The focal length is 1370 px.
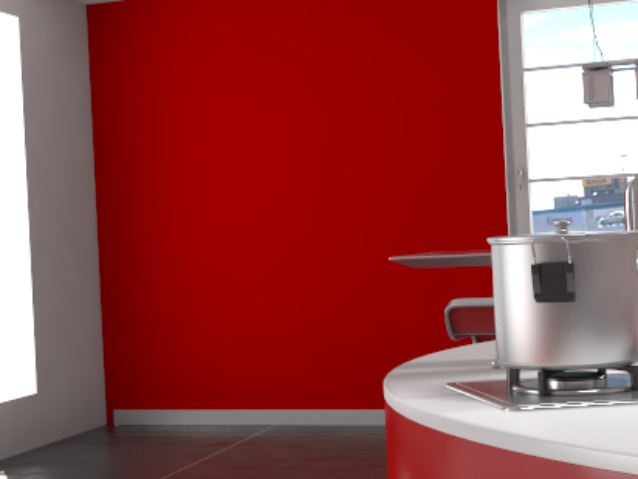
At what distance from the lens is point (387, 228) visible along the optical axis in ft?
26.0

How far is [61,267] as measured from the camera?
791cm

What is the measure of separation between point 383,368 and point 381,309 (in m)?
0.34

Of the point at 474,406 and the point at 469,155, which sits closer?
the point at 474,406

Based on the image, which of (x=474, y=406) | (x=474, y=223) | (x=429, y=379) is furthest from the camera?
(x=474, y=223)

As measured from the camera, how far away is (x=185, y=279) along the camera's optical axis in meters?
8.26

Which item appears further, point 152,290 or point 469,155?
point 152,290

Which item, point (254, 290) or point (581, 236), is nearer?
point (581, 236)

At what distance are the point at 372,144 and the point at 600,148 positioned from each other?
4.10 feet

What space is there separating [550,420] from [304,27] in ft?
21.8

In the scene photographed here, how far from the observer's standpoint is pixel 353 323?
798cm

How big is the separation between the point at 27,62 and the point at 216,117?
3.95 feet

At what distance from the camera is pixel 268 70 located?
810 centimetres

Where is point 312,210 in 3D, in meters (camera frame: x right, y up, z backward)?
(-0.04, 0.17, -8.04)

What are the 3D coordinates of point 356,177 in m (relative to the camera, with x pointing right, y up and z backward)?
(0.21, 0.36, -7.97)

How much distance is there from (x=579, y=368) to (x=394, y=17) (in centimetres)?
634

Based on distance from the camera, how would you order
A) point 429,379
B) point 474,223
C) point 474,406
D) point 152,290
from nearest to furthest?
point 474,406
point 429,379
point 474,223
point 152,290

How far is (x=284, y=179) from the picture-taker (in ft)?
26.5

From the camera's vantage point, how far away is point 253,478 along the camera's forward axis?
6.32m

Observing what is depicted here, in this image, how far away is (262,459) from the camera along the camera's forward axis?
6852 mm

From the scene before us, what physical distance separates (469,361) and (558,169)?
5653mm

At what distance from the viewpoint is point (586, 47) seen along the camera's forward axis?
7.73 m

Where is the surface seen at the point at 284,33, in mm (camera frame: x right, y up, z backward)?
(-208, 1207, -8072)
